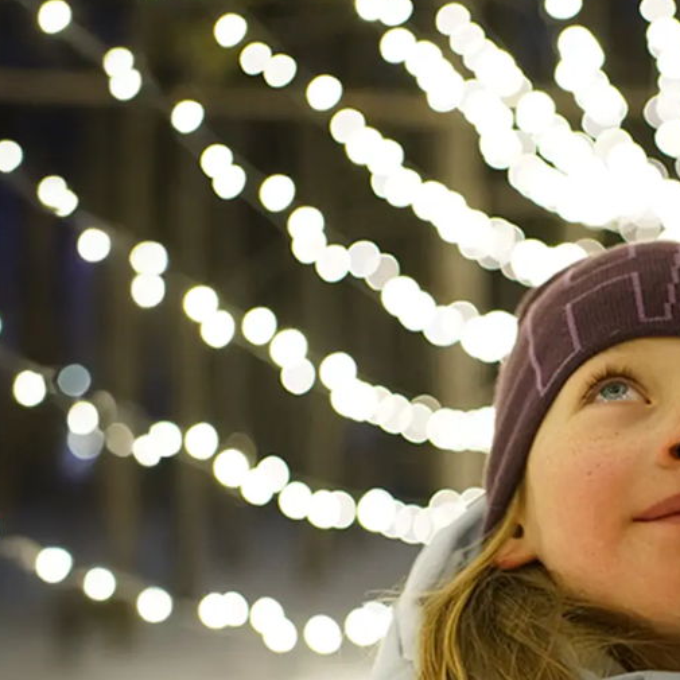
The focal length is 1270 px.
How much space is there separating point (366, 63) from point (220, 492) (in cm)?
358

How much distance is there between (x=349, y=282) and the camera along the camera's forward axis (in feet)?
31.4

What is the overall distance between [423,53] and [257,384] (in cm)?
707

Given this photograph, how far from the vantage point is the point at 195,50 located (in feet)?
18.9

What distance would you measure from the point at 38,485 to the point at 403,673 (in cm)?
1240

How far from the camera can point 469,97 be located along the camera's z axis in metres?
3.28

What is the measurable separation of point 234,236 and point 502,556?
24.1 feet

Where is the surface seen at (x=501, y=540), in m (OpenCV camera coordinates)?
(0.17, 0.21, 1.33)

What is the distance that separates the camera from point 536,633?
3.91ft

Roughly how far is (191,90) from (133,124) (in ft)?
4.35

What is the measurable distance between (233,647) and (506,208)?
2512mm

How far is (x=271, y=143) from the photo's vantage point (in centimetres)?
842

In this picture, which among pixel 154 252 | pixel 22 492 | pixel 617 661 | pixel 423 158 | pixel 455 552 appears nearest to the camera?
pixel 617 661

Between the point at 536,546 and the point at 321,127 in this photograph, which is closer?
the point at 536,546

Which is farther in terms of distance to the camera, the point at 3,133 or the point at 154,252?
the point at 3,133

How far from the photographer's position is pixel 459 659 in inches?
46.3

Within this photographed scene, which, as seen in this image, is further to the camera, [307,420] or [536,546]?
[307,420]

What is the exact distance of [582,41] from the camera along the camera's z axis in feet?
10.7

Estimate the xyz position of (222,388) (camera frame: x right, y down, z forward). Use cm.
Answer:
(-82, 34, 900)

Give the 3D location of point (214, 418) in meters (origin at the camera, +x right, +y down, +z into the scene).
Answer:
(-0.84, 0.53, 8.64)

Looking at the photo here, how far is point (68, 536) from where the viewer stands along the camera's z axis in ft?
36.4

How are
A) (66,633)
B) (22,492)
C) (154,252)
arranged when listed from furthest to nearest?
(22,492) → (66,633) → (154,252)

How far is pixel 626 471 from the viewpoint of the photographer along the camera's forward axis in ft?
3.84
